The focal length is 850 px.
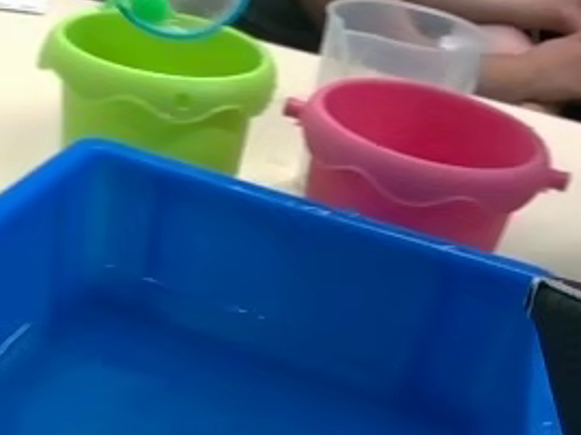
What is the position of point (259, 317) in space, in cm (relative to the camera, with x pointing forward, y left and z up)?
(34.5, 1.4, -4.0)

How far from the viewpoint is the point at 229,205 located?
33.8 cm

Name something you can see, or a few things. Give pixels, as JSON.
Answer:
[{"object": "clear cup", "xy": [399, 44]}]

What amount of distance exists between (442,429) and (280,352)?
0.070 m

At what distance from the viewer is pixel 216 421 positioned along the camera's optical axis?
1.036ft

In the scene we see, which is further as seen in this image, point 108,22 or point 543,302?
point 108,22

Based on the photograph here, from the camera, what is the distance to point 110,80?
40.1cm

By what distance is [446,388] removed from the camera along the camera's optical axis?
331 millimetres

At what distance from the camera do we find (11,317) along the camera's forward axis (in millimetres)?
308

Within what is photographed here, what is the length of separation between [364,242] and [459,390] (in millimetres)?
68

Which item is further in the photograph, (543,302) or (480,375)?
(480,375)

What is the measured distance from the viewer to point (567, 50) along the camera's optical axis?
93.2 cm

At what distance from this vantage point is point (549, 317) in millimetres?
99

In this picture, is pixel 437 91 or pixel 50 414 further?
pixel 437 91

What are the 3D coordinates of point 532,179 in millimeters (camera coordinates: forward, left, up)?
(368, -101, 16)

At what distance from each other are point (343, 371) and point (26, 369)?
12.4 centimetres

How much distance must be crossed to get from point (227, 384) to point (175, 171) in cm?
8.8

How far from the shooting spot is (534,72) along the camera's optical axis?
0.923 m
